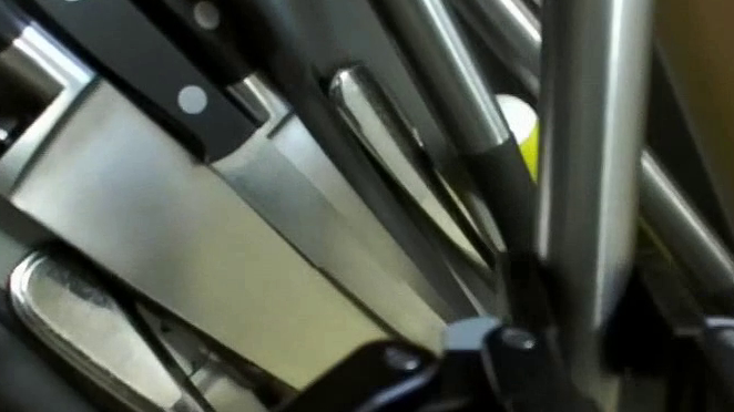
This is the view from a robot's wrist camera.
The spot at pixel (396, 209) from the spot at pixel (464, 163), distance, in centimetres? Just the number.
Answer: 2.8
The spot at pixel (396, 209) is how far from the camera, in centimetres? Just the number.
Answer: 26.4
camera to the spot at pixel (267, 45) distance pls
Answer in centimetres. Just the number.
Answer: 22.2
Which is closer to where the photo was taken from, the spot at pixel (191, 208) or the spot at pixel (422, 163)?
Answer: spot at pixel (191, 208)
